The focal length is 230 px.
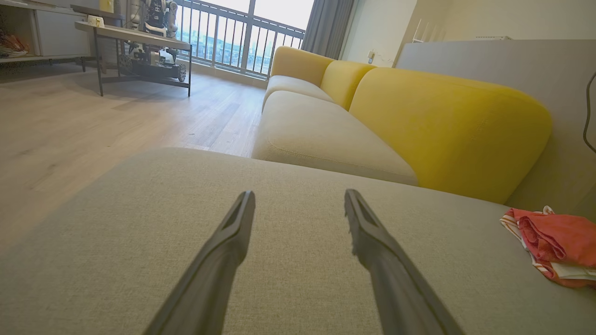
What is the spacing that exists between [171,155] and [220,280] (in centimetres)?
43.7

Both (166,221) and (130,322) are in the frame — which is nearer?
(130,322)

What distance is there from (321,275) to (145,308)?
0.171 m

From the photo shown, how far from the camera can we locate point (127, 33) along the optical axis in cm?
156.5

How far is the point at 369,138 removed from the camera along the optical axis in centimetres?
98.1

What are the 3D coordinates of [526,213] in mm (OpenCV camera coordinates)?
(464, 73, 445)

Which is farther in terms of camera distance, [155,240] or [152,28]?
[152,28]

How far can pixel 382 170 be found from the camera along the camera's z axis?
0.762 metres

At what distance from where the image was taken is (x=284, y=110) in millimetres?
1053

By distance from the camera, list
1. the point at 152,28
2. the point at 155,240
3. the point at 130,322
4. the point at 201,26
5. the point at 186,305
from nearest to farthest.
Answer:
the point at 186,305 → the point at 130,322 → the point at 155,240 → the point at 152,28 → the point at 201,26

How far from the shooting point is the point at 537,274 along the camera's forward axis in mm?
351

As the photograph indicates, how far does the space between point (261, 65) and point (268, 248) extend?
13.259ft

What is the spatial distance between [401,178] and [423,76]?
0.560 meters

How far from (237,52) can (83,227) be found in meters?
4.060

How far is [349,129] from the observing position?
1.037m

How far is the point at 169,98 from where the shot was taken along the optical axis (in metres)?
2.008

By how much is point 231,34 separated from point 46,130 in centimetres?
318.0

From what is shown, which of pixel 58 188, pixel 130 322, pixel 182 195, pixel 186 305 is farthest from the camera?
pixel 58 188

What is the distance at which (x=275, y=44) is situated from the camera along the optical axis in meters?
3.623

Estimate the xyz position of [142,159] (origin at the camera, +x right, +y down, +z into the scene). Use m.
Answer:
(-0.283, -0.034, 0.406)

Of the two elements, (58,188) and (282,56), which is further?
(282,56)

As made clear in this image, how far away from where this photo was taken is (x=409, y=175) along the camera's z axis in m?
0.801

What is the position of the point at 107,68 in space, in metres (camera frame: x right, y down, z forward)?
(-1.937, -1.114, 2.219)
